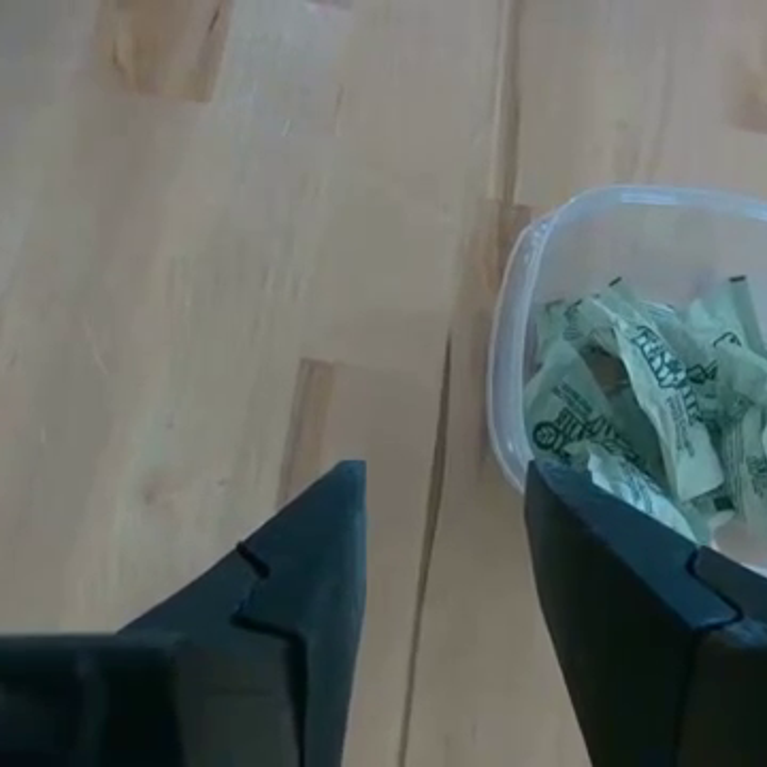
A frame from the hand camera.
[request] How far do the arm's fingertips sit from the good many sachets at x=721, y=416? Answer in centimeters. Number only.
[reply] 9.9
